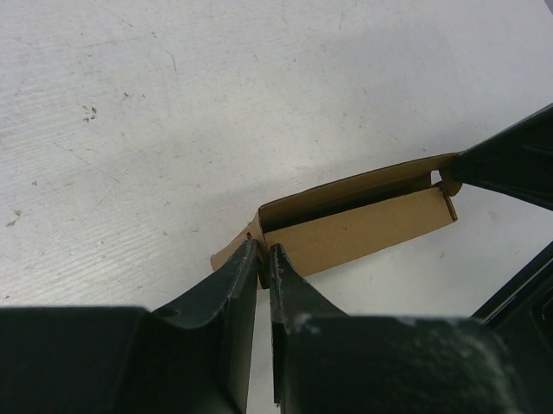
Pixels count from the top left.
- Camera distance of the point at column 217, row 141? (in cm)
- 24.5 cm
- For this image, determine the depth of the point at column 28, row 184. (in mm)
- 195 mm
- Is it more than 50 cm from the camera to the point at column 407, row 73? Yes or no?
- no
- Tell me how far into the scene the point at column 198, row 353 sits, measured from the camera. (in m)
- 0.049 m
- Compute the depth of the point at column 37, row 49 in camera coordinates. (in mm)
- 217 mm
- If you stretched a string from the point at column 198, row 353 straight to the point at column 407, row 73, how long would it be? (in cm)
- 36.1 cm
